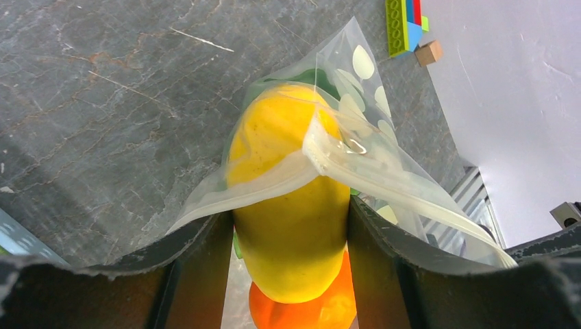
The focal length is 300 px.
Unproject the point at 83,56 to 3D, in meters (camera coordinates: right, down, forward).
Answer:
(-0.189, -0.097, 0.262)

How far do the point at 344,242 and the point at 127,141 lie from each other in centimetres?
23.5

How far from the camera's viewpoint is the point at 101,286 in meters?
0.04

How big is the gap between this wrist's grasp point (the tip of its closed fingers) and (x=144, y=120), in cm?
20.8

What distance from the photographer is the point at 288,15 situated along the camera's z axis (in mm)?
381

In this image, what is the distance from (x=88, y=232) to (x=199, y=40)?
21.7 cm

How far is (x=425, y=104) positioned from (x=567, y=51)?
0.20m

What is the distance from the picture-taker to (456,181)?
1.870 feet

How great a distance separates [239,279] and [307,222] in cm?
24.3

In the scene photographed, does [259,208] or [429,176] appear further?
[429,176]

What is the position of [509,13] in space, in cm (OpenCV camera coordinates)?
(32.7, -23.2, 44.8)

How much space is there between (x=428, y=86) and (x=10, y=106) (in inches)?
22.33

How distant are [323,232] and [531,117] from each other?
548mm

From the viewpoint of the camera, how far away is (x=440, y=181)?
54.2cm

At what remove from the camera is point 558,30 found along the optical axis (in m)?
0.42

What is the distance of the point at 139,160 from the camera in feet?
0.92

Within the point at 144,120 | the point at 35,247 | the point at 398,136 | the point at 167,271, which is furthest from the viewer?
the point at 398,136

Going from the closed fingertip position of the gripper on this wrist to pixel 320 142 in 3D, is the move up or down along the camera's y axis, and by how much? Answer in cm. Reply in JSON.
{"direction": "up", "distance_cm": 2.8}

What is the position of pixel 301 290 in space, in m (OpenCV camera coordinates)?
(0.003, 0.058, 0.137)

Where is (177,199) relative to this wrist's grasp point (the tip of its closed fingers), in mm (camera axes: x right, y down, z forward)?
(-117, 16, 149)

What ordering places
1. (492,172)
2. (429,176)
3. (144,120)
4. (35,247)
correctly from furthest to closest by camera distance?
(492,172), (429,176), (144,120), (35,247)

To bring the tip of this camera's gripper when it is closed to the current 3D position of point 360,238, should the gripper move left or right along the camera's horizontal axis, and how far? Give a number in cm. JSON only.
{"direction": "right", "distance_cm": 2.7}

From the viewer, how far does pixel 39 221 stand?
240 mm

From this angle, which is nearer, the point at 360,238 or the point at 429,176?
the point at 360,238

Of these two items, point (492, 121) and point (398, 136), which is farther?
point (492, 121)

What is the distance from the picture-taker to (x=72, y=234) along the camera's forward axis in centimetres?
25.1

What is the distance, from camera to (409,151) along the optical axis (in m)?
0.50
